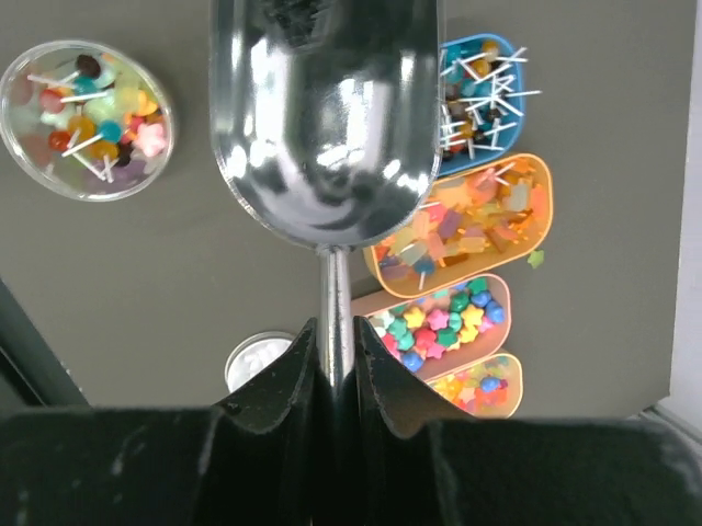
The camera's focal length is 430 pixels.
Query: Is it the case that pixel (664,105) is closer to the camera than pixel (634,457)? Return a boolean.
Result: false
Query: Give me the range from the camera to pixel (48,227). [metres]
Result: 0.326
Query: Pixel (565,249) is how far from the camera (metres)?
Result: 0.500
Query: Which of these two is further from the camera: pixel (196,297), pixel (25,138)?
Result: pixel (196,297)
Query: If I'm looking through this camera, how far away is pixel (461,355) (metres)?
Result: 0.462
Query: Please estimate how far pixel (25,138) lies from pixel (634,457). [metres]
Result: 0.330
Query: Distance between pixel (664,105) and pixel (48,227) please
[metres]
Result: 0.620
